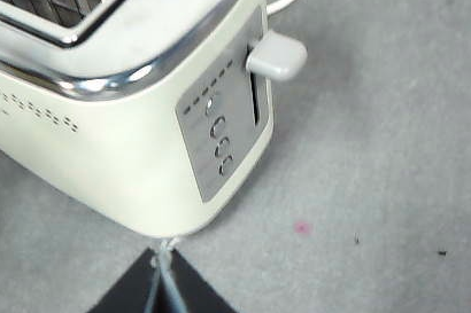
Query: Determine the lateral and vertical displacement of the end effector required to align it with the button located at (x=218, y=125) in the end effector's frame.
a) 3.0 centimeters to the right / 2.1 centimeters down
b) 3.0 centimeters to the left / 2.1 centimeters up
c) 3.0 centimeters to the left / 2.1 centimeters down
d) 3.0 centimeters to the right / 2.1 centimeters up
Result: a
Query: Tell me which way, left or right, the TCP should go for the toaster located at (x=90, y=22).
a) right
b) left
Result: b
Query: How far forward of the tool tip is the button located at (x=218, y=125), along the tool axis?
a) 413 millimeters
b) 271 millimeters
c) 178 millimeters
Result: c
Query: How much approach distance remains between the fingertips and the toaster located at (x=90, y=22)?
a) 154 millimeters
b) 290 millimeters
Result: a
